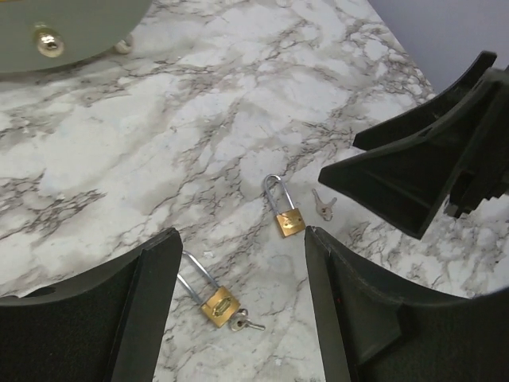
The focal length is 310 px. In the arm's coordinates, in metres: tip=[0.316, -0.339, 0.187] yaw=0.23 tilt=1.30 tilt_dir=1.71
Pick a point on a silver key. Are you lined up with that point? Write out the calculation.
Silver key: at (324, 208)
Going straight down, the gripper lands at: (191, 283)
Gap right in the picture ~ 0.152 m
Gap up in the picture ~ 0.092 m
Picture right, in the arm's axes = (cos(yaw), sin(yaw)) = (cos(0.23), sin(0.23)) = (0.974, 0.228)
Picture up, in the arm's axes = (-sin(yaw), cos(yaw)) = (-0.228, 0.974)
Move = gap right * picture right + gap up * picture up = 0.152 * (0.974, 0.228) + 0.092 * (-0.228, 0.974) = (0.127, 0.124) m
Target = tip + move = (0.316, -0.339) + (0.127, 0.124) = (0.443, -0.215) m
Length of the move = sqrt(0.127**2 + 0.124**2) = 0.177 m
Lined up (within 0.02 m)? 0.177 >= 0.02, so no
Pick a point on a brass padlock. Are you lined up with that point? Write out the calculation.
Brass padlock: at (290, 220)
Going straight down, the gripper lands at: (191, 283)
Gap right in the picture ~ 0.101 m
Gap up in the picture ~ 0.069 m
Picture right, in the arm's axes = (cos(yaw), sin(yaw)) = (cos(0.23), sin(0.23)) = (0.974, 0.228)
Picture up, in the arm's axes = (-sin(yaw), cos(yaw)) = (-0.228, 0.974)
Move = gap right * picture right + gap up * picture up = 0.101 * (0.974, 0.228) + 0.069 * (-0.228, 0.974) = (0.083, 0.090) m
Target = tip + move = (0.316, -0.339) + (0.083, 0.090) = (0.399, -0.249) m
Length of the move = sqrt(0.083**2 + 0.090**2) = 0.122 m
Lined up (within 0.02 m)? 0.122 >= 0.02, so no
